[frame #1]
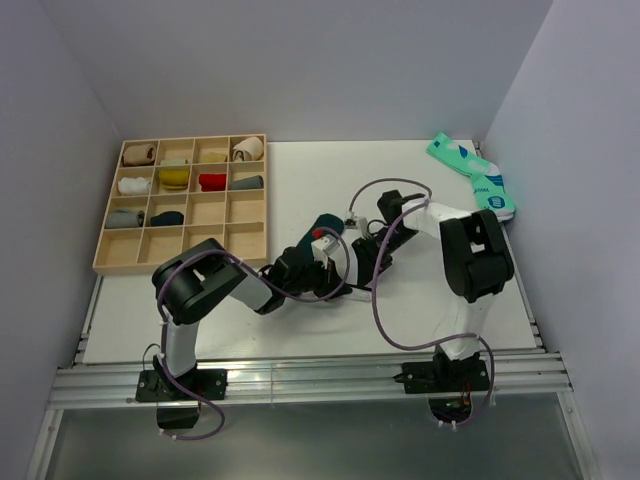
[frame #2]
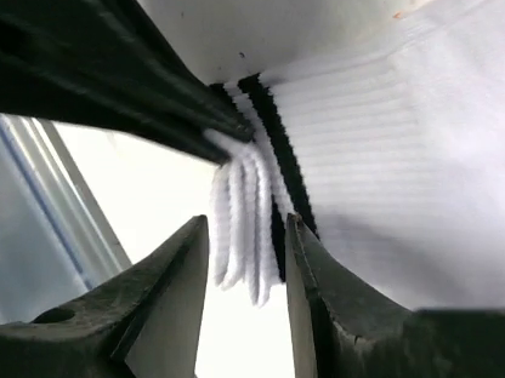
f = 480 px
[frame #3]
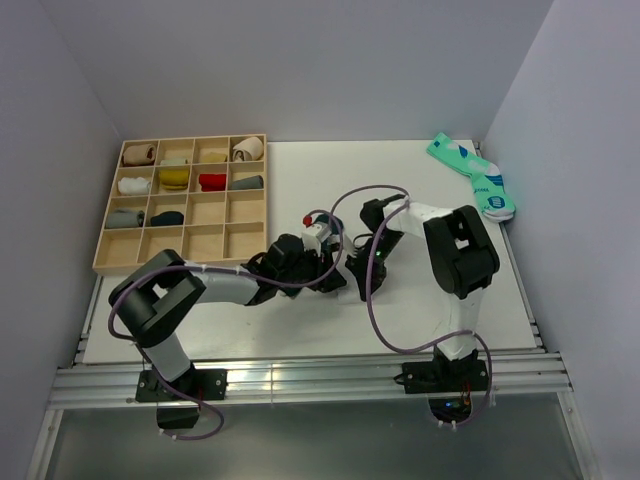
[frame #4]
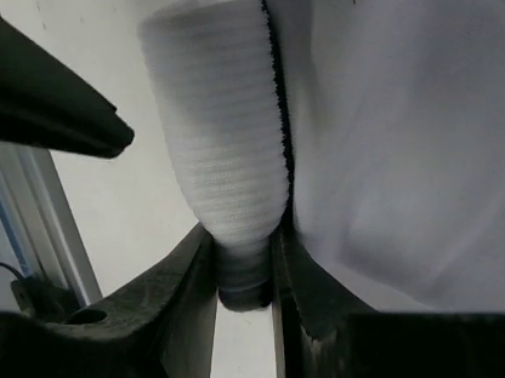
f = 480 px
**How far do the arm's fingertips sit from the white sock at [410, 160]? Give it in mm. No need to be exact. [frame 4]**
55

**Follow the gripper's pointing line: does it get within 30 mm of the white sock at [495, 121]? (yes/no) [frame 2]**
No

